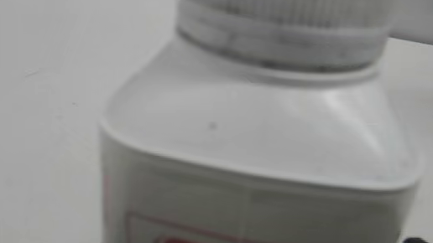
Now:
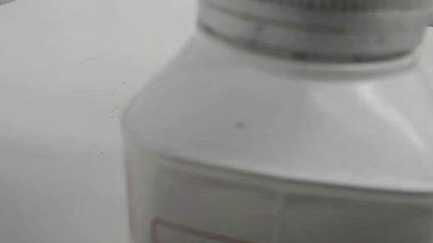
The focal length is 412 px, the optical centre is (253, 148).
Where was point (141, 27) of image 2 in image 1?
[95, 32]
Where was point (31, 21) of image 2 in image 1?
out of view
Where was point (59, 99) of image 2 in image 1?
out of view
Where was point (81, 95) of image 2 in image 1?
[26, 115]
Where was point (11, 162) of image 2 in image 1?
out of view
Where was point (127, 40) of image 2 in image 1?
[79, 48]
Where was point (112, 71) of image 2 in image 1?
[63, 85]
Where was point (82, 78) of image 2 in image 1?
[27, 94]
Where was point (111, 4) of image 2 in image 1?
[60, 5]
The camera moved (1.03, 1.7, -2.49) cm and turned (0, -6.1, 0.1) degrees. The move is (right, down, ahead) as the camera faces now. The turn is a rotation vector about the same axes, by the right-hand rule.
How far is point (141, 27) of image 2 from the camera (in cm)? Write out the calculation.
In image 1: (95, 32)
Lens distortion: small
With the camera's turn undone = (95, 32) rotated by (0, 6.1, -0.1) degrees = (143, 36)
Shift in y = 36 - 27 = 9 px, too small to triangulate
Depth ≈ 42.3 cm
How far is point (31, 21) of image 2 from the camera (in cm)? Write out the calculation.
In image 1: out of view, so can't triangulate
Depth ≈ 39.8 cm
